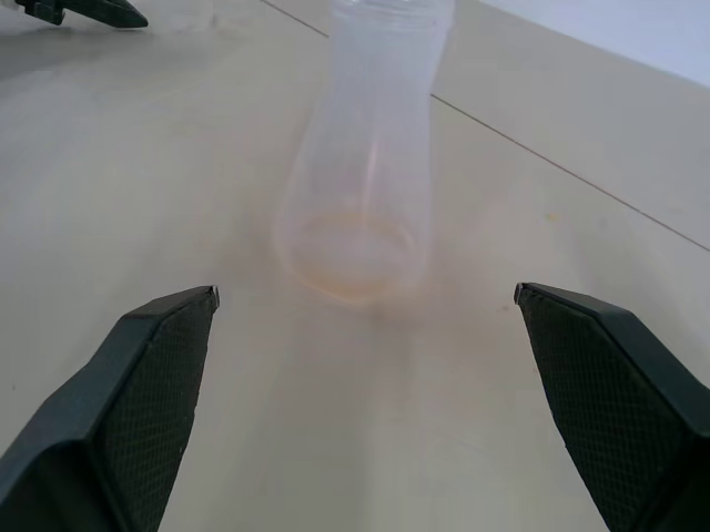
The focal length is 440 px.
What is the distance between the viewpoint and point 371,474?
0.157 m

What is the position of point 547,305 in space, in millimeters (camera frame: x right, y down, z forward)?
(40, 8, 89)

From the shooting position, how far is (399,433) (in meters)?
0.169

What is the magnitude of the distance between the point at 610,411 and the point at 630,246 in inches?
9.86

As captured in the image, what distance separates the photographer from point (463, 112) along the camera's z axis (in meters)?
0.365

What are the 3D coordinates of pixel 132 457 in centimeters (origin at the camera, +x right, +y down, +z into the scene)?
(-3.1, 2.7, 6.2)

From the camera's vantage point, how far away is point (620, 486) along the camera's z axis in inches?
2.59

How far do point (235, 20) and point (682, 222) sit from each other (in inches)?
16.85

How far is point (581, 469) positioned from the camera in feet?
0.247

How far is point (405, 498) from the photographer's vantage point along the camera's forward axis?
0.498 ft

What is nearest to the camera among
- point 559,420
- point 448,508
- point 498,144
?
point 559,420

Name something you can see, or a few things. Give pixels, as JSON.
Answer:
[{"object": "bottle", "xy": [362, 167]}]

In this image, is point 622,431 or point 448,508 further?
point 448,508

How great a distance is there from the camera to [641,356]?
0.212 feet

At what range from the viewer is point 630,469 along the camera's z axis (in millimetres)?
64

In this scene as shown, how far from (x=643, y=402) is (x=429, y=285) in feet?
0.549

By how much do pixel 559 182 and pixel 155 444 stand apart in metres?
0.323

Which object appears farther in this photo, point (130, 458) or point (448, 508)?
point (448, 508)
